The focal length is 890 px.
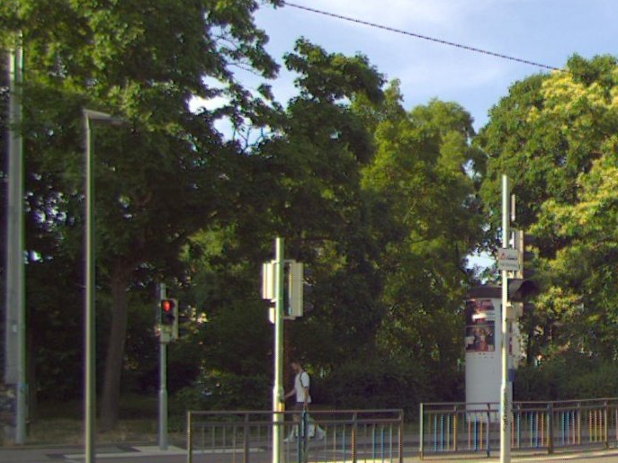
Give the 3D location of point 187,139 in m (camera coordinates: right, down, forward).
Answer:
(-2.30, -1.71, 19.15)

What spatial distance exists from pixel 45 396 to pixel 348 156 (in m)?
15.5

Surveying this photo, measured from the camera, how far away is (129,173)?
64.2 feet

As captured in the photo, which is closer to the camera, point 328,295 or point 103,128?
point 103,128

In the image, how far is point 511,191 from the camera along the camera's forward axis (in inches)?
1563

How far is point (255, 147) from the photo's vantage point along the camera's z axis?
20908 mm

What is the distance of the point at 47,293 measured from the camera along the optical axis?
25.5 metres

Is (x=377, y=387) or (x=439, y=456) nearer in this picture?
(x=439, y=456)

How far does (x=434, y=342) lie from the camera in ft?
115

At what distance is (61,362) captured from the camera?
108 feet

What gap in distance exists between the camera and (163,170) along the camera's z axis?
19193 millimetres

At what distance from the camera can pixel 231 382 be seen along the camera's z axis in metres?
23.1

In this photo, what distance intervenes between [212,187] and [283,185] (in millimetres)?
2698

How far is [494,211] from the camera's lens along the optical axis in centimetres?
4630

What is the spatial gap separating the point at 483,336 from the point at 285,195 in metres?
7.36

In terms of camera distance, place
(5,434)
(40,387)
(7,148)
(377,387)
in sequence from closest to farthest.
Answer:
1. (5,434)
2. (7,148)
3. (377,387)
4. (40,387)

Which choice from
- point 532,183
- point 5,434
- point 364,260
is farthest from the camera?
point 532,183

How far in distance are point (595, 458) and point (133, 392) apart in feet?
71.7

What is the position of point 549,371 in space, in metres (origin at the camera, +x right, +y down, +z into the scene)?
(7.92, 4.38, 28.43)

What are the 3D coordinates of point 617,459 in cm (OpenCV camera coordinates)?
(486, 345, 1324)

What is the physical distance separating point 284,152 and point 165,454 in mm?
6579

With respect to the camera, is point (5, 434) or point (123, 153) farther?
point (5, 434)

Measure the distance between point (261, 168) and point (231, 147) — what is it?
73 cm
